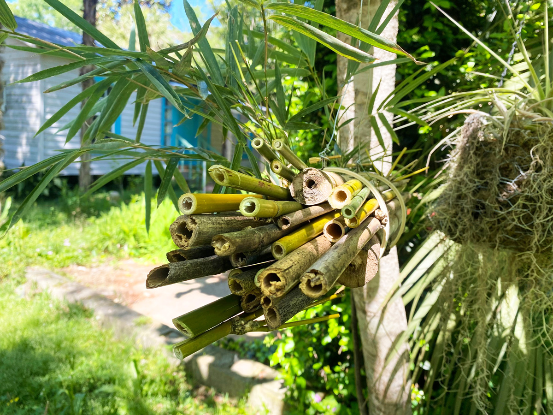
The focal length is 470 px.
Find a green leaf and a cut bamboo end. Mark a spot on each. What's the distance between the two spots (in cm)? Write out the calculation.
Green leaf: pixel (325, 39), depth ≈ 48.5 cm
Cut bamboo end: pixel (246, 183), depth ≈ 46.4 cm
Difference in the image plane ≈ 16.8 cm
Depth difference = 48.5 − 46.4 = 2.1 cm
Straight-line distance = √(difference in the image plane² + depth difference²) = √(16.8² + 2.1²) = 16.9 cm
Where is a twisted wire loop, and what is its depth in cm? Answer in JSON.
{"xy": [379, 201], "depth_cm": 53.0}
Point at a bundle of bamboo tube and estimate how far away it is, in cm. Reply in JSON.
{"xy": [276, 244], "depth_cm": 43.7}
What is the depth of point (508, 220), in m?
0.750
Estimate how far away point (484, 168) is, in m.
0.777
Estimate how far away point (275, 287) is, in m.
0.397
